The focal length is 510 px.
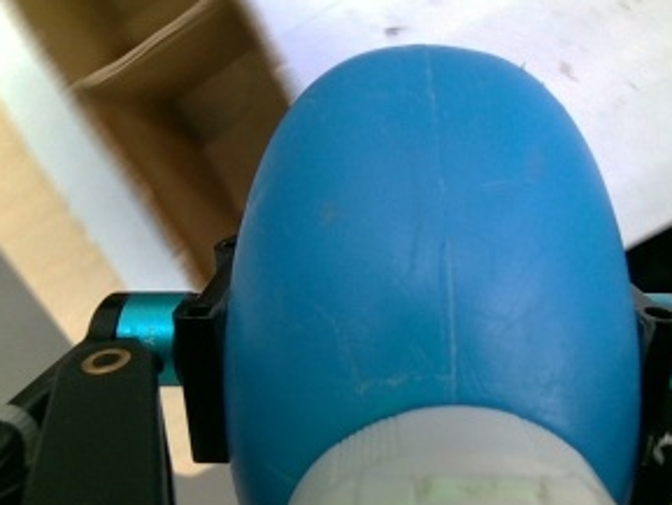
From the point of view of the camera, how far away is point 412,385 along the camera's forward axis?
0.217 ft

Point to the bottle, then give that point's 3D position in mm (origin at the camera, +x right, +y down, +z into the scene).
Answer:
[431,268], at (13, 2, 71)

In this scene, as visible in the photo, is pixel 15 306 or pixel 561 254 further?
pixel 15 306

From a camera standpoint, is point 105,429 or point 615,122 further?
point 615,122

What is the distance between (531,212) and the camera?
0.075 m

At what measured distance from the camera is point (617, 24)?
1.281ft

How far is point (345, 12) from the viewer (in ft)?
1.292

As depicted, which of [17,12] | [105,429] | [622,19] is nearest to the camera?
[105,429]

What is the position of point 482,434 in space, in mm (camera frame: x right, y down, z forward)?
(18, 22, 60)

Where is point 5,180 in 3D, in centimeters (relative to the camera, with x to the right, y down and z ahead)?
(-27.7, -6.1, 43.6)

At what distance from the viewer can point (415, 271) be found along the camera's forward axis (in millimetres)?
71

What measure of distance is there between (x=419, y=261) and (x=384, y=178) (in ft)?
0.047

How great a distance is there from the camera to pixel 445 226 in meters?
0.073

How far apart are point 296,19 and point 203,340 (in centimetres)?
36.7

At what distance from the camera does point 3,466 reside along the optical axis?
6.8 cm

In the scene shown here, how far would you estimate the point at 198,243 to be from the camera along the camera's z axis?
300 mm

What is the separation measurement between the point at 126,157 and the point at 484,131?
0.759ft
